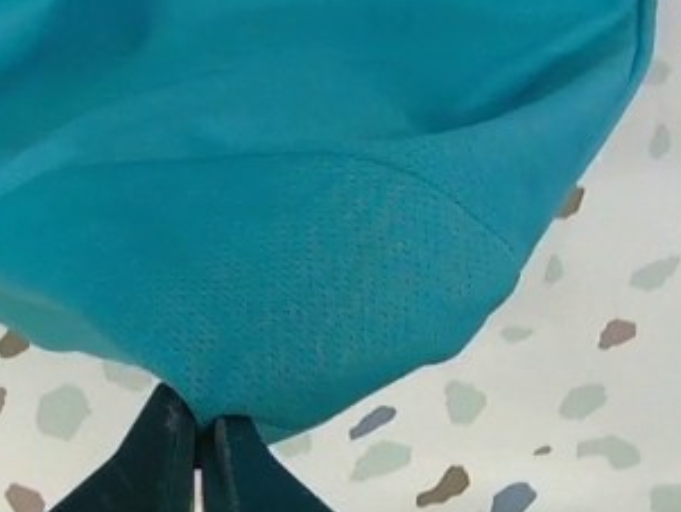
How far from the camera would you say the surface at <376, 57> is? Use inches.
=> 9 in
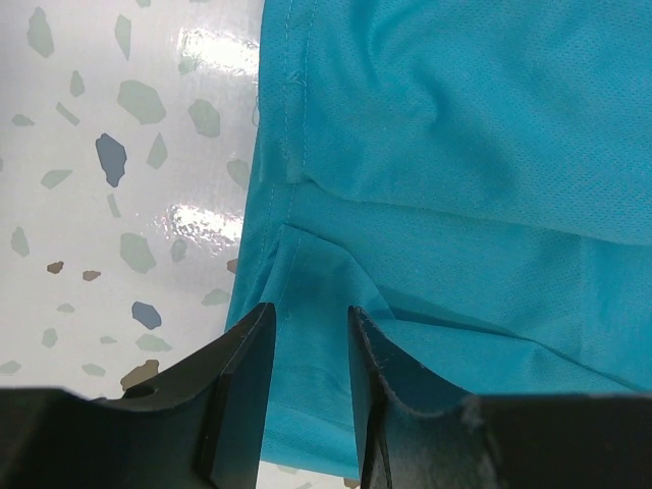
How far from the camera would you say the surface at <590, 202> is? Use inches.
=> 6 in
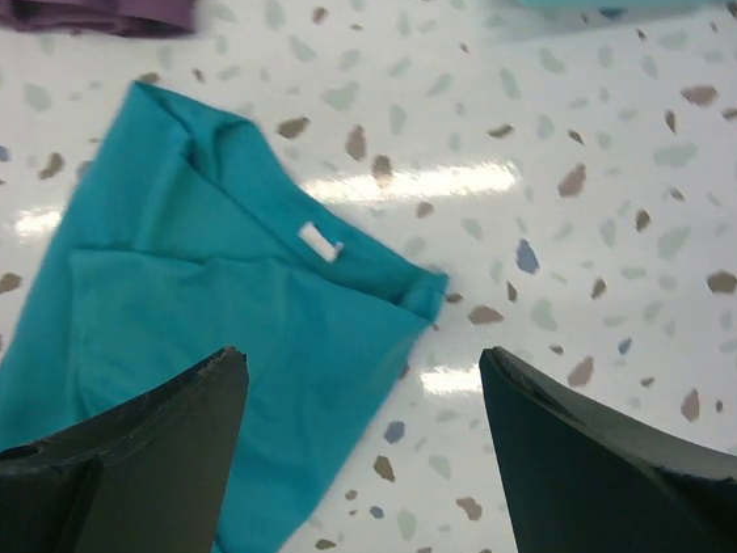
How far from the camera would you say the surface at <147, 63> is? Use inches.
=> 12 in
